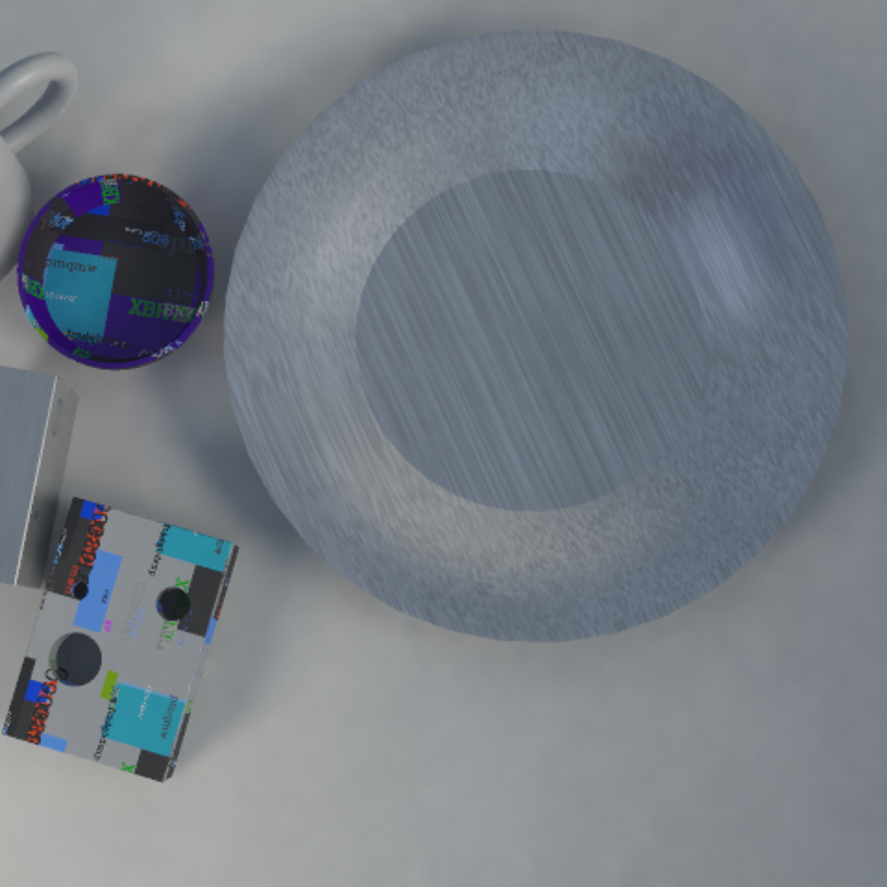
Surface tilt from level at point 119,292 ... 0°
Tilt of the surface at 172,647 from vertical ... 90°
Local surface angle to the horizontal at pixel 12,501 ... 0°
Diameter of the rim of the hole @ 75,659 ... 2 cm
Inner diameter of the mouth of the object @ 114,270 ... 7 cm
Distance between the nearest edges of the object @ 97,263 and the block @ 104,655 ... 5 cm
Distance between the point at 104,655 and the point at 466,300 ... 19 cm
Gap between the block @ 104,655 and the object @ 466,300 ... 2 cm
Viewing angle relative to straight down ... 7°
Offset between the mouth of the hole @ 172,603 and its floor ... 2 cm
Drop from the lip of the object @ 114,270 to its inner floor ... 2 cm
